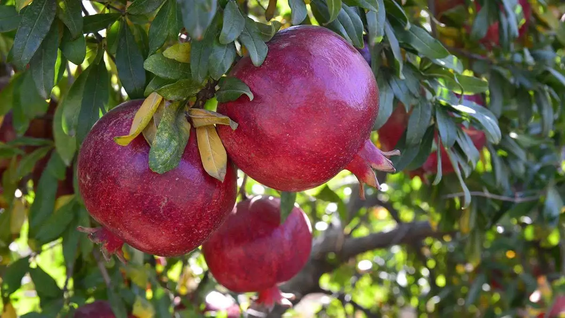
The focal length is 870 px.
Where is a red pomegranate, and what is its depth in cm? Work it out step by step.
Location: (305, 112)
Opposite edges: (283, 190), (327, 30)
Size in the image = √((327 - 283)² + (190 - 30)²) = 166 px
Actual size ≈ 8.8 cm
Depth = focal length · actual size / size in the image = 870 · 8.8 / 166 = 46.1 cm
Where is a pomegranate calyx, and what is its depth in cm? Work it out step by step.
Location: (105, 242)
Opposite edges: (78, 226), (126, 261)
Size in the image = √((126 - 78)² + (261 - 226)²) = 59 px
Actual size ≈ 3.5 cm
Depth = focal length · actual size / size in the image = 870 · 3.5 / 59 = 51.6 cm
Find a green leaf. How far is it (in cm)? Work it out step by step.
Location: (93, 99)
Opposite edges: (81, 142), (103, 60)
Size in the image = √((103 - 81)² + (142 - 60)²) = 85 px
Actual size ≈ 5.7 cm
Depth = focal length · actual size / size in the image = 870 · 5.7 / 85 = 58.3 cm
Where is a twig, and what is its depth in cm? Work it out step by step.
Location: (494, 197)
Opposite edges: (443, 196), (538, 199)
Size in the image = √((538 - 443)² + (199 - 196)²) = 95 px
Actual size ≈ 9.0 cm
Depth = focal length · actual size / size in the image = 870 · 9.0 / 95 = 82.4 cm
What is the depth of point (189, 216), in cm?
47.7
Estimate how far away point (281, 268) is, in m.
0.674
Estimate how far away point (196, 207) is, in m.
0.478
